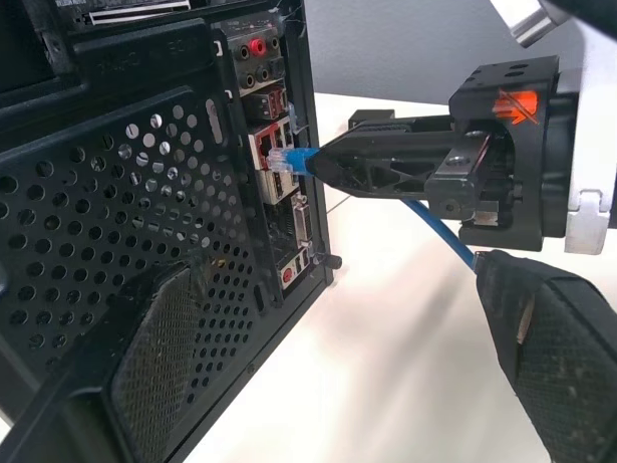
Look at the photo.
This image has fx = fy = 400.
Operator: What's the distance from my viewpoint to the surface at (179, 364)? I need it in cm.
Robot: approx. 8.2 cm
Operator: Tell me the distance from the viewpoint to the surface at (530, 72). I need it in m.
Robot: approx. 0.123 m
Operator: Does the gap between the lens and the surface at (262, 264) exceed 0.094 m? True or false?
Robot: true
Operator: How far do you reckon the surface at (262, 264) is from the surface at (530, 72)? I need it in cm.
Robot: approx. 15.2 cm
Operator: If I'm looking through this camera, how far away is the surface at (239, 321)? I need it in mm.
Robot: approx. 215 mm
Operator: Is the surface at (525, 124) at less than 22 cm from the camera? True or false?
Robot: true
